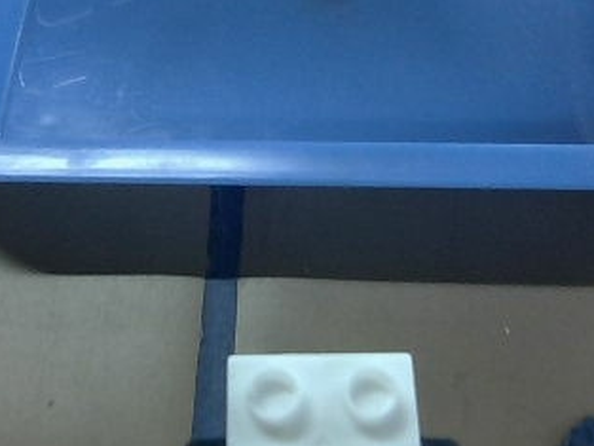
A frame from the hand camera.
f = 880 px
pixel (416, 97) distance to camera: 291 mm.
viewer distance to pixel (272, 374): 151 mm.
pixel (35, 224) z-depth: 270 mm.
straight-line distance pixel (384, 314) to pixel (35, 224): 110 mm.
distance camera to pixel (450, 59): 298 mm.
